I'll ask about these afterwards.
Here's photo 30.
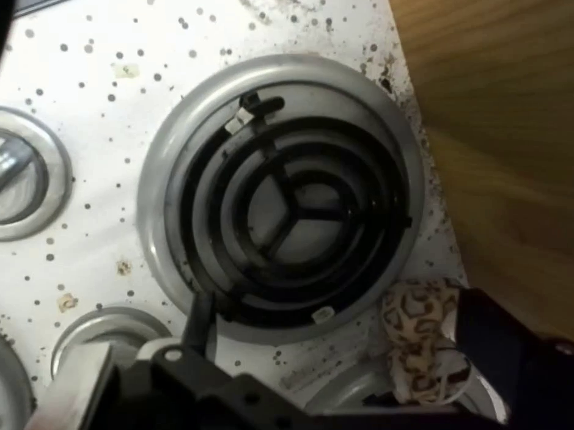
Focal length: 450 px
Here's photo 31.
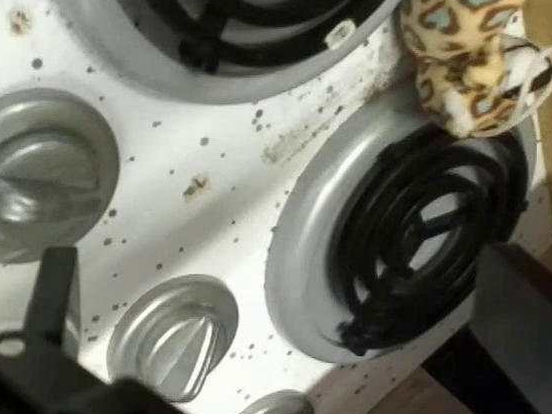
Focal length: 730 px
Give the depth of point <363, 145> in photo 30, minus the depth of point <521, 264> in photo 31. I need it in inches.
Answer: 1.6 inches
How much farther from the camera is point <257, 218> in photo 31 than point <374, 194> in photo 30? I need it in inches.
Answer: 2.2 inches
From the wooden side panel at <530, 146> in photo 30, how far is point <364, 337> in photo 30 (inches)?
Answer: about 4.9 inches
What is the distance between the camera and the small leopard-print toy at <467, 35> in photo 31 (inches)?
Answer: about 8.9 inches
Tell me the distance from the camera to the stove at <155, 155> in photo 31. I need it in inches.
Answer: about 8.6 inches
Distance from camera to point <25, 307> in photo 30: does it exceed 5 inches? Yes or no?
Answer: yes
